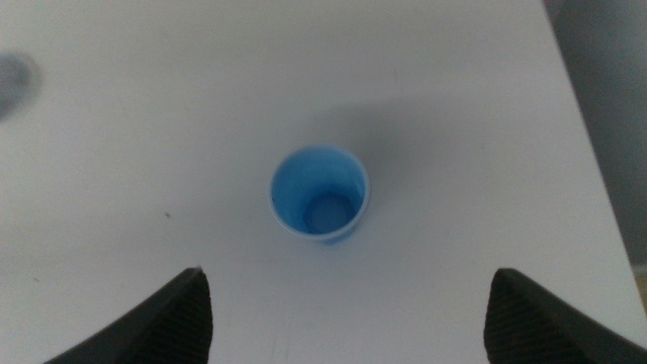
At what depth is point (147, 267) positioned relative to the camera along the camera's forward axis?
39.1 centimetres

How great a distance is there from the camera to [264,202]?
401 millimetres

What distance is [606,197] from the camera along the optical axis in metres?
0.37

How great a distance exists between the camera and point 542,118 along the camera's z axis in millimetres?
400

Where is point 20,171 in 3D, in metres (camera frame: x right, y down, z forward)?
(-0.285, -0.012, 0.442)

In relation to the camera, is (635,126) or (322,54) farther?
(635,126)

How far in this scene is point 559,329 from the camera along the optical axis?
0.280 ft

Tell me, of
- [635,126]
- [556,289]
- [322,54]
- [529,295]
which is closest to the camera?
[529,295]

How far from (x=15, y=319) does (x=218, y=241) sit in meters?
0.18

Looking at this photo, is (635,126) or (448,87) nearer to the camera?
(448,87)

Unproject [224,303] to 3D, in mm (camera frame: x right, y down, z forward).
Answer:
(-75, 97, 372)

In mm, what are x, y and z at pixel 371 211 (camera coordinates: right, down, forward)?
(46, 23, 386)

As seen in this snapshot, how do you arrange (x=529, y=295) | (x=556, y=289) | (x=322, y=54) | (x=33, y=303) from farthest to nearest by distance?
(x=322, y=54) → (x=33, y=303) → (x=556, y=289) → (x=529, y=295)

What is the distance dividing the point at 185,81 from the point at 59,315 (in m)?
0.24

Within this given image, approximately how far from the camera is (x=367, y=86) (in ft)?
1.42

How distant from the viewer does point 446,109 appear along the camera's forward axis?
41.4cm

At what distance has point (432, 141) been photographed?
0.40 meters

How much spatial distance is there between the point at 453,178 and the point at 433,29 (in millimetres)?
158

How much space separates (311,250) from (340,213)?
0.128 ft

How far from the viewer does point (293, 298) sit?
368 mm

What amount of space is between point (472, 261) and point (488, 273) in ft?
0.05

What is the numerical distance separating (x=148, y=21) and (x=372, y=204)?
1.046ft

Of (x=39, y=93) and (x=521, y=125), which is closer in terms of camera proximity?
(x=521, y=125)
